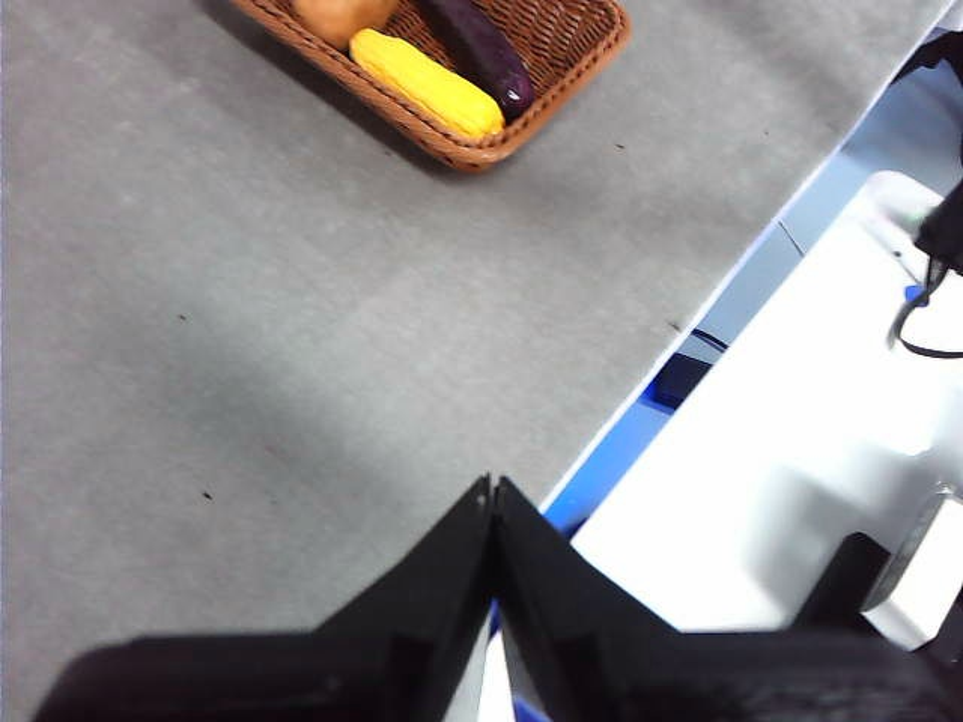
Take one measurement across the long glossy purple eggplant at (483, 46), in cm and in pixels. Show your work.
Real size ≈ 4.2 cm
Edges: (457, 65), (501, 34)
Apparent size = sqrt((501 - 457)^2 + (65 - 34)^2) = 54 px
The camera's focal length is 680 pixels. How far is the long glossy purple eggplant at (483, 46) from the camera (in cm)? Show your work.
Distance = focal length * real size / apparent size = 680 * 4.2 / 54 = 52.9 cm
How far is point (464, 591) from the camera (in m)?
0.091
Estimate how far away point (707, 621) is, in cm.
39.2
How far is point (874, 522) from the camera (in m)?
0.423
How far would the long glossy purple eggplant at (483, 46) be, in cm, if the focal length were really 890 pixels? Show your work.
Distance = focal length * real size / apparent size = 890 * 4.2 / 54 = 69.2 cm
